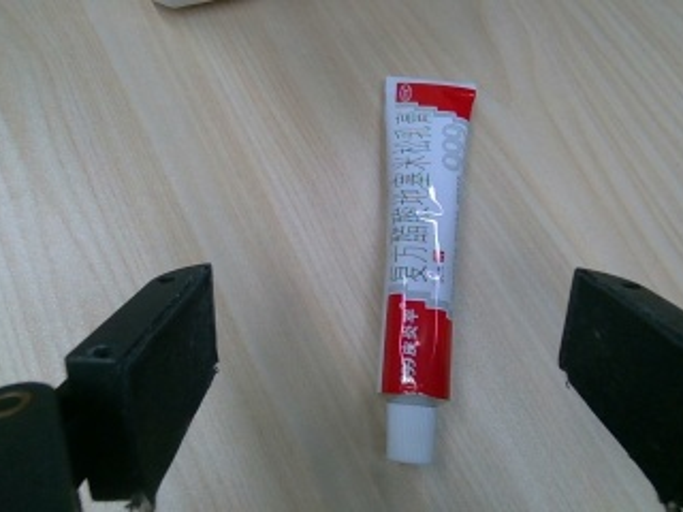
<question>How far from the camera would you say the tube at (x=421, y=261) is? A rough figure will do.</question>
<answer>0.14 meters</answer>
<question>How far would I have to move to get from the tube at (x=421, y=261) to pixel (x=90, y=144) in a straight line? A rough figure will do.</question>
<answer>0.12 meters</answer>
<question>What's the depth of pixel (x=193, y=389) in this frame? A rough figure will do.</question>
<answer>0.09 meters</answer>
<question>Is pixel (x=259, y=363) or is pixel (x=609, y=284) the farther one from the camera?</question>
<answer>pixel (x=259, y=363)</answer>
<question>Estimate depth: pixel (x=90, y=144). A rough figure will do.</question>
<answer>0.16 meters</answer>
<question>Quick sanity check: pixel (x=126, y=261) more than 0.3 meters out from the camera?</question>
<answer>no</answer>
